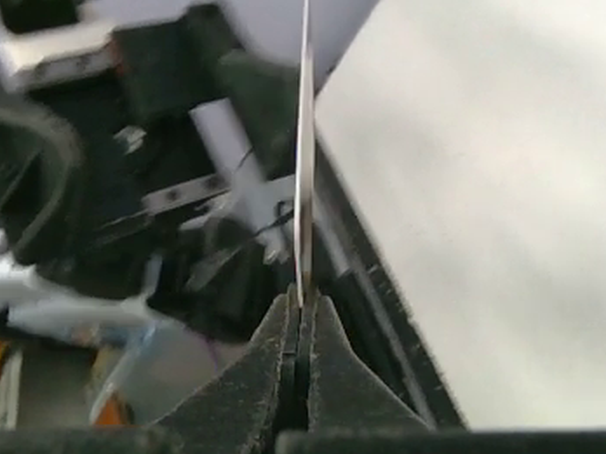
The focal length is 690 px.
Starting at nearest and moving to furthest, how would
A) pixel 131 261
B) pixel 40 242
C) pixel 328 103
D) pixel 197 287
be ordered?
pixel 40 242, pixel 131 261, pixel 197 287, pixel 328 103

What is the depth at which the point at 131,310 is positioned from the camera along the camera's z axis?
52.7cm

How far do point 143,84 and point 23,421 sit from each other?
249.1 centimetres

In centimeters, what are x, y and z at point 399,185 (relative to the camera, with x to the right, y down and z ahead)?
(7.8, -3.4, 55.0)

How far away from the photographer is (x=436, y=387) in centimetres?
45.4

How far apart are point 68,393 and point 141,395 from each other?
2023mm

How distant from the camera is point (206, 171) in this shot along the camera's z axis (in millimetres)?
330

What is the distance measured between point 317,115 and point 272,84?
1.388ft

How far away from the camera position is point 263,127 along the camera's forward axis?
0.30 m

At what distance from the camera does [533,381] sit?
0.39 m

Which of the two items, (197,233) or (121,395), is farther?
(121,395)

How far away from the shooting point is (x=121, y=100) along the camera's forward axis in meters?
0.32

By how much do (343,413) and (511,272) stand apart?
36.4cm

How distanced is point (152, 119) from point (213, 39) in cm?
5.0

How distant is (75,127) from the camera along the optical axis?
1.023 feet

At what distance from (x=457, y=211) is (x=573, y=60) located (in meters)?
0.13

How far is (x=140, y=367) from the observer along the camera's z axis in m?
0.91

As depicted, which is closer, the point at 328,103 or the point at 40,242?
the point at 40,242

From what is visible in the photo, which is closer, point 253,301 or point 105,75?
point 105,75

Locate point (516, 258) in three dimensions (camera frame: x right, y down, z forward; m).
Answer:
(0.134, 0.020, 0.425)

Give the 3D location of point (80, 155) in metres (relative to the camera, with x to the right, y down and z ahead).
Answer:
(-0.073, -0.024, 0.229)

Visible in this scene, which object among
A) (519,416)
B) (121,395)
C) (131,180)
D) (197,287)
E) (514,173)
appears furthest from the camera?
(121,395)

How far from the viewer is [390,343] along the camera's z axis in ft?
1.65
